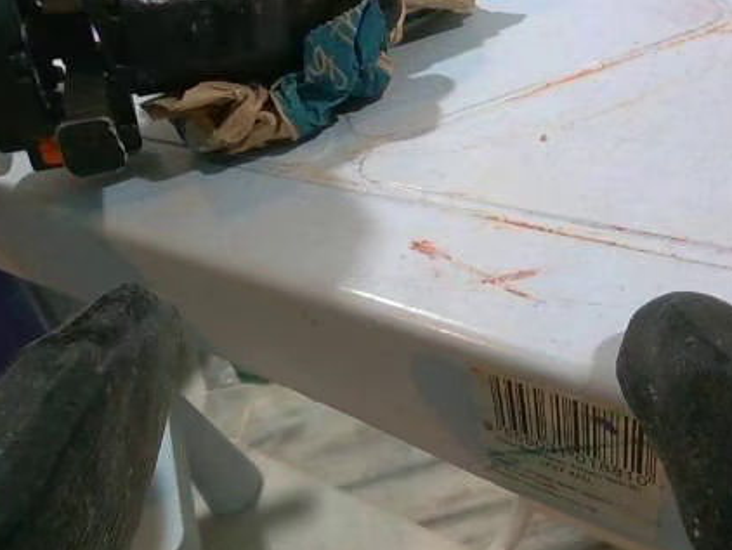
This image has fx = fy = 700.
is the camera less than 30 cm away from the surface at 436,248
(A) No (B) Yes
B
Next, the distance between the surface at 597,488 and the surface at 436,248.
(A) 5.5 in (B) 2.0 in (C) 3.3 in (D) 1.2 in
B
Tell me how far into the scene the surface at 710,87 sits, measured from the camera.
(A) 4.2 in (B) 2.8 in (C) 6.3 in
C
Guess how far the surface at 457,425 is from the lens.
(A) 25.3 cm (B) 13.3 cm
B
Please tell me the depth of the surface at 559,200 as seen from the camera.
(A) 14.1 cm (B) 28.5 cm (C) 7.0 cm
A
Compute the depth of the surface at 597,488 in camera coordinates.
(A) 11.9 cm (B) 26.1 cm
A
